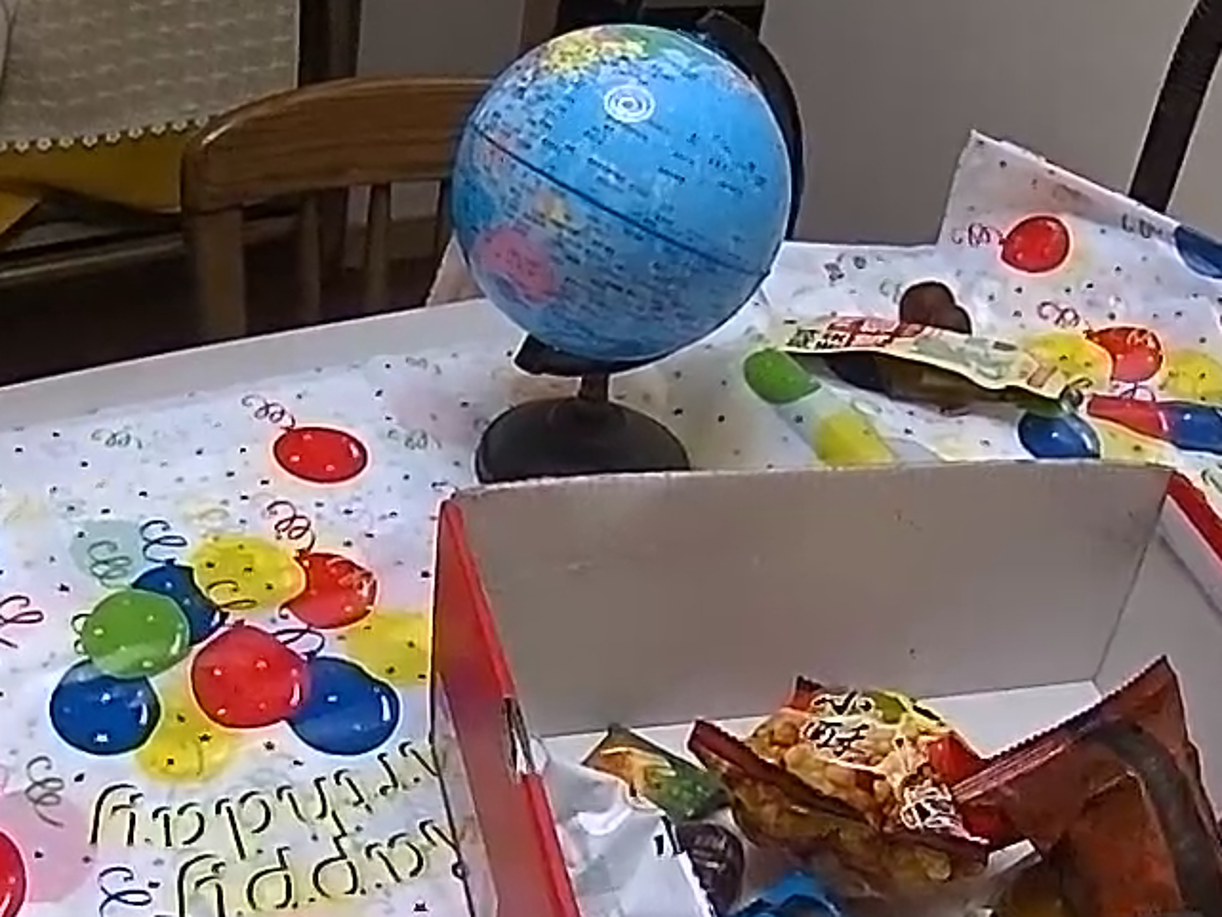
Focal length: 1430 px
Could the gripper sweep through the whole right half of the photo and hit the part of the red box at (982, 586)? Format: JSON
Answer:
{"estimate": "yes"}
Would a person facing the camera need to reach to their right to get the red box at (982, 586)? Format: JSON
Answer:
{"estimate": "no"}
